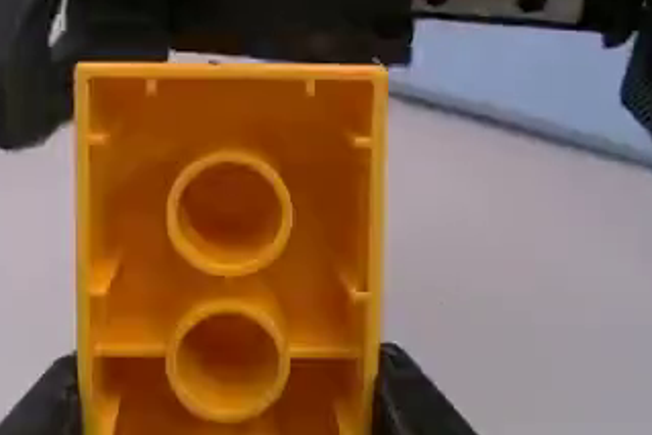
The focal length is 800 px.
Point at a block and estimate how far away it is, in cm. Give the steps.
Position in the image: (229, 178)
Edges: (78, 324), (379, 324)
Apparent size = 379 - 78 = 301 px
Actual size ≈ 3.2 cm
Distance = focal length · actual size / apparent size = 800 · 3.2 / 301 = 8.5 cm
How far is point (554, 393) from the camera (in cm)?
36.0
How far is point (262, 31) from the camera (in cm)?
16.9
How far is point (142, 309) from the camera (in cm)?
8.9
